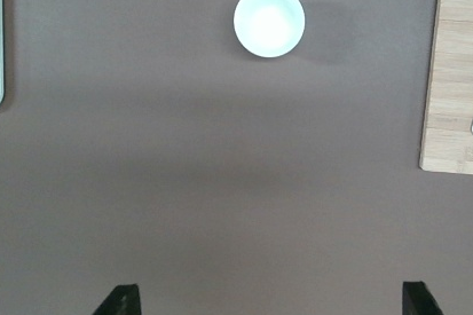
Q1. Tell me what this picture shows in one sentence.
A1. A plain grey-brown surface with a small round white dish at the top, part of a light wooden board at the right, the edge of a pale blue-green item at the left, and two dark gripper tips at the bottom.

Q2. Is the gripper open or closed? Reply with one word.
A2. Open

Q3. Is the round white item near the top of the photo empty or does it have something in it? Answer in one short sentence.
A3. It looks empty.

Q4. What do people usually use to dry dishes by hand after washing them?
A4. A dish towel

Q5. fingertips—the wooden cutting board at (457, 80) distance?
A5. 443mm

